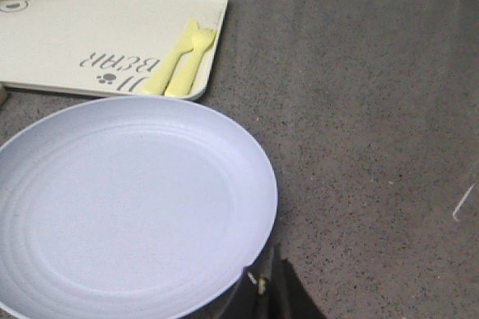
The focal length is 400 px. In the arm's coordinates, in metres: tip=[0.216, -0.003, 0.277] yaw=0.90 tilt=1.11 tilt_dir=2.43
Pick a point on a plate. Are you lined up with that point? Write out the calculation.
Plate: at (140, 200)
Going straight down, the gripper lands: below the image
Error right in the image ~ -0.095 m
Error up in the image ~ 0.165 m
Image right, in the arm's axes = (cos(yaw), sin(yaw)) = (cos(0.90), sin(0.90)) = (0.622, 0.783)
Image up, in the arm's axes = (-sin(yaw), cos(yaw)) = (-0.783, 0.622)
Move = error right * image right + error up * image up = -0.095 * (0.622, 0.783) + 0.165 * (-0.783, 0.622) = (-0.188, 0.028) m
Goal = tip + move = (0.216, -0.003) + (-0.188, 0.028) = (0.028, 0.025) m
Distance to move = sqrt((-0.188)**2 + 0.028**2) = 0.190 m
Lined up (within 0.02 m)? 0.190 >= 0.02, so no
